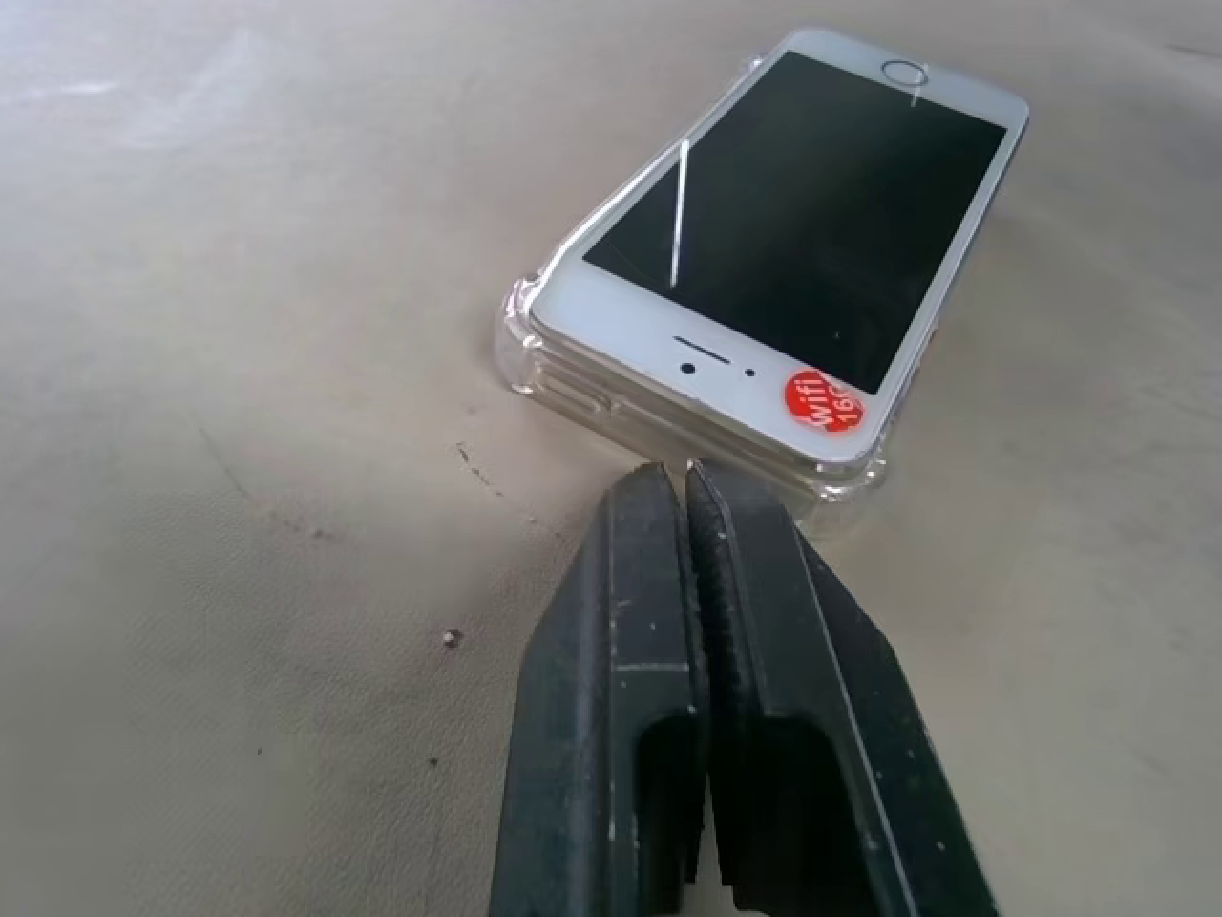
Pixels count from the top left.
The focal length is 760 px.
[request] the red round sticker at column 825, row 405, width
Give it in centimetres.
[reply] About 1 centimetre
